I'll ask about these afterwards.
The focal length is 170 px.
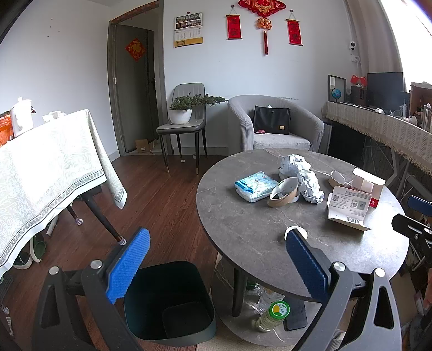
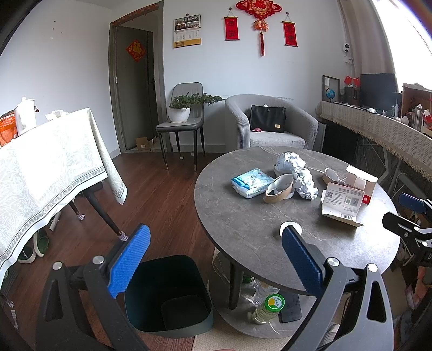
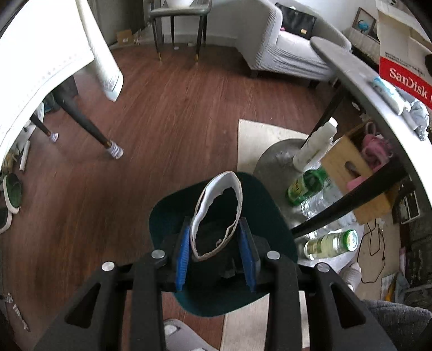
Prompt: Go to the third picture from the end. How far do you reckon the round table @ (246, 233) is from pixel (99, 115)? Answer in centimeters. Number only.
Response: 229.5

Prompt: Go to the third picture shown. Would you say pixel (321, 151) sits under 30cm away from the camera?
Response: No.

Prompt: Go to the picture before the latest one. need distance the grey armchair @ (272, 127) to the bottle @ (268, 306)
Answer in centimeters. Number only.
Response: 133.0

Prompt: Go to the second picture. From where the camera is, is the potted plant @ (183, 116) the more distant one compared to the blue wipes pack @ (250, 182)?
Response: Yes.

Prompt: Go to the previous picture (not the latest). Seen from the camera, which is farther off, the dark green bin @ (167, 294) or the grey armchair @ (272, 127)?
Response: grey armchair

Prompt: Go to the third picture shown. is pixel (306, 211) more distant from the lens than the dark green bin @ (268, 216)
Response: Yes.

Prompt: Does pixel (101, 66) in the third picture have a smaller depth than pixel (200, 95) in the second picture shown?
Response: Yes.

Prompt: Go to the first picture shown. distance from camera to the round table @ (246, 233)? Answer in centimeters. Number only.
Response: 22.2

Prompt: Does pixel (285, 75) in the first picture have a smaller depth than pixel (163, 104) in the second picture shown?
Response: Yes.

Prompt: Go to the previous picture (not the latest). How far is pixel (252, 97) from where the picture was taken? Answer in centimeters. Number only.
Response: 142.4

